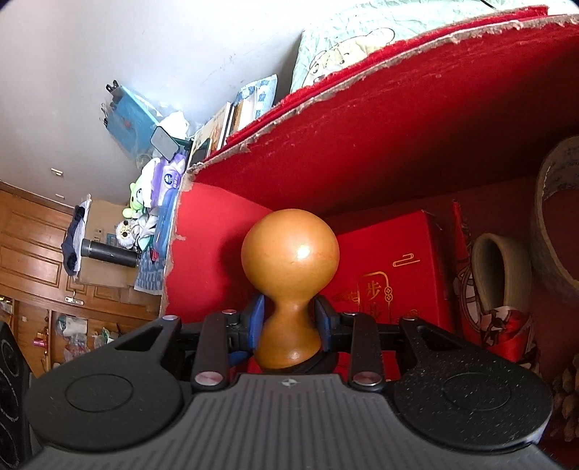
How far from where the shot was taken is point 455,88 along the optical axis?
0.084 meters

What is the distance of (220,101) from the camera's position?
24.47 inches

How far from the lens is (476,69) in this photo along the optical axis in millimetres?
71

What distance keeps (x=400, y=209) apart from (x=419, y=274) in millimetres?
78

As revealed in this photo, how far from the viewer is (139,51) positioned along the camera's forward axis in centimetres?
43.8

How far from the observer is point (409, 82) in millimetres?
88

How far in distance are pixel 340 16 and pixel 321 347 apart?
0.476 metres

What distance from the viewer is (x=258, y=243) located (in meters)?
0.128

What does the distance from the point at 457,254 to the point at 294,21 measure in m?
0.498

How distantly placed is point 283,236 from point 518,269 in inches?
4.74

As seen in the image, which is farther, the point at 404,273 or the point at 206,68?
the point at 206,68

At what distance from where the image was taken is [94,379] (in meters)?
0.045

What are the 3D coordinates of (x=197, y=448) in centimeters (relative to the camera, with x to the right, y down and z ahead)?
(-1.7, 3.8, 3.4)

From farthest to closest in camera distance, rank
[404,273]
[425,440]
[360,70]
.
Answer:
[404,273] > [360,70] > [425,440]

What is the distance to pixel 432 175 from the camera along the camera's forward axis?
0.496 ft

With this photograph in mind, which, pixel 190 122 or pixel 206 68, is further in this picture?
pixel 190 122

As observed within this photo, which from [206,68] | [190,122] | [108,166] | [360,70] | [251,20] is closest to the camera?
[360,70]

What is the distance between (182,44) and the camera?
17.33 inches

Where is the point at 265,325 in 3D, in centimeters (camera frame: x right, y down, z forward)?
(-1.3, 4.5, 12.9)

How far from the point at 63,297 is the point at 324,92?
8.173 ft

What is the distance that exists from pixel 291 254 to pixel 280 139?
62 mm

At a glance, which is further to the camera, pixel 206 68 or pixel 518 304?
pixel 206 68

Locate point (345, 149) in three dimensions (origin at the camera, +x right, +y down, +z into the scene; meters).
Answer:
(0.030, -0.047, 0.141)
